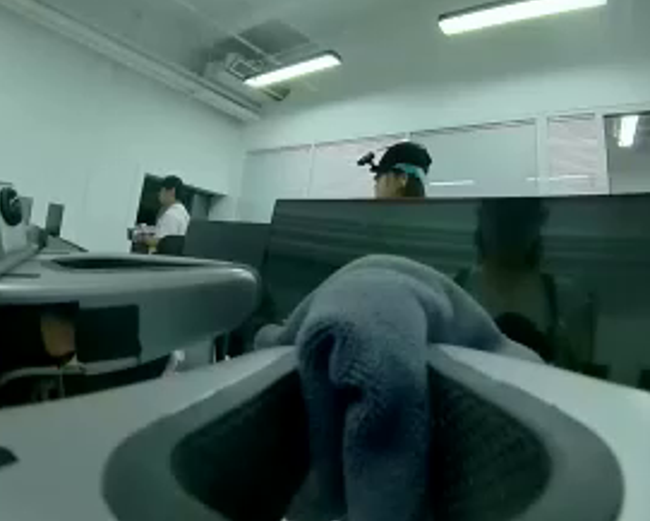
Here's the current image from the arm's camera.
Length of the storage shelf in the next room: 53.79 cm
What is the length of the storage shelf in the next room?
53.79 cm
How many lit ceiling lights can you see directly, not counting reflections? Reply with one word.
Two
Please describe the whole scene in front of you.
A piece of fabric hangs over a pale surface with dark recessed areas, in front of a wide, dark, reflective panel. Behind the panel is a person with something mounted on their headwear, and another person stands farther back on the left. The room has pale walls, ceiling lights and a row of windows or glass panels.
The monitor seen at x=629, y=282 — depth? Round it. Tell me briefly.
Maybe 0.3 m.
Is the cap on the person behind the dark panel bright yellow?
No, the cap is black.
